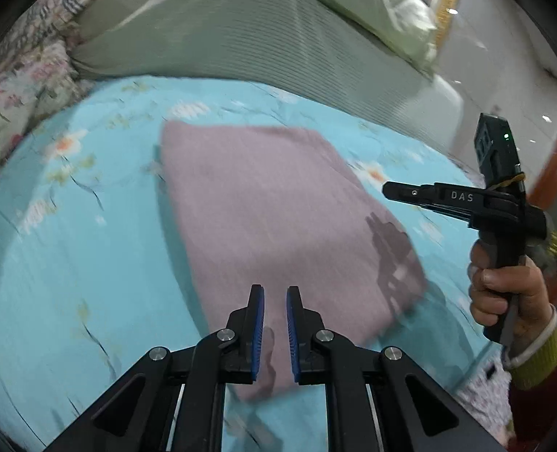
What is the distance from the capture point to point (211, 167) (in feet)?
0.71

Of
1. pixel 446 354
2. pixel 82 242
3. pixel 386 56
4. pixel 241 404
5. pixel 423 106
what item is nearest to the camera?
pixel 241 404

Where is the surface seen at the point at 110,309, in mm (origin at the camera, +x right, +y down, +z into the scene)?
(-131, 64, 130)

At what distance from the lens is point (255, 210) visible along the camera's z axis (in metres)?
0.19

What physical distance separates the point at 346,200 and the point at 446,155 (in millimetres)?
892

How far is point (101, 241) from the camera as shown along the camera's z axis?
164 mm

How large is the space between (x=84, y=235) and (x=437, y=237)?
1.621ft

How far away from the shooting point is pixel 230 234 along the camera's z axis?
0.553 feet

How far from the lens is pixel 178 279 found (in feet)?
0.55

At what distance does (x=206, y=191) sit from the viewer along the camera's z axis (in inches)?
7.56

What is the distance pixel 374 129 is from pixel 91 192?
0.66 metres

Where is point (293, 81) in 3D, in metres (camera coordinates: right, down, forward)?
(0.039, -0.368, 0.485)

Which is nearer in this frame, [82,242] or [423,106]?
[82,242]

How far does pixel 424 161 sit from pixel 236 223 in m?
0.62

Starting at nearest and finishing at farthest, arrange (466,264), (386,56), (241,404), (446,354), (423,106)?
1. (241,404)
2. (446,354)
3. (466,264)
4. (386,56)
5. (423,106)

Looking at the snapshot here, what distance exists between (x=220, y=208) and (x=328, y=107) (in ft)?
1.65

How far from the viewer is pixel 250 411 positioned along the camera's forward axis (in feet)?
0.37

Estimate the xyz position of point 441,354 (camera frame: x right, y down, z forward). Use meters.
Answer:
(0.200, 0.153, 0.185)

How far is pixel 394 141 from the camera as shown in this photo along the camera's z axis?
54.7 cm

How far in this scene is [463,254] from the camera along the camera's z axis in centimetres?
31.0

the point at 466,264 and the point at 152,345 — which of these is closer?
the point at 152,345

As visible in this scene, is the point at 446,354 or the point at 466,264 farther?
the point at 466,264

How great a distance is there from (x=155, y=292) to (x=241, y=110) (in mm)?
368
